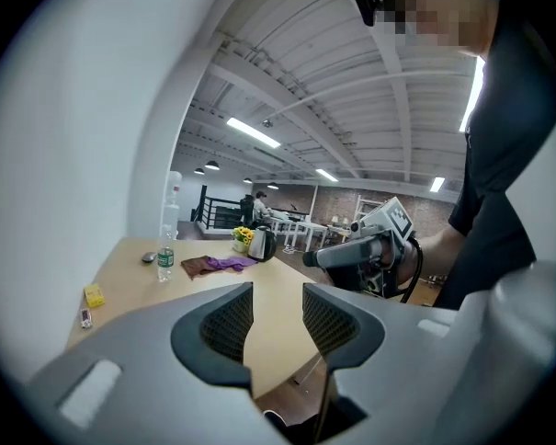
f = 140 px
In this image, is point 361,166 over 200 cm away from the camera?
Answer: yep
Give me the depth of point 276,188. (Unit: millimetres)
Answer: approx. 5668 mm
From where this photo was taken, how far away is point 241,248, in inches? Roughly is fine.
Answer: approx. 38 in
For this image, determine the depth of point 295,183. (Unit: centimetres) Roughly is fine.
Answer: approx. 542 cm
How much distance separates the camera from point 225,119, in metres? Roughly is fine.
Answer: approx. 2.88 m
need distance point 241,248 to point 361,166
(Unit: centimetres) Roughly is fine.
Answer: approx. 479 cm
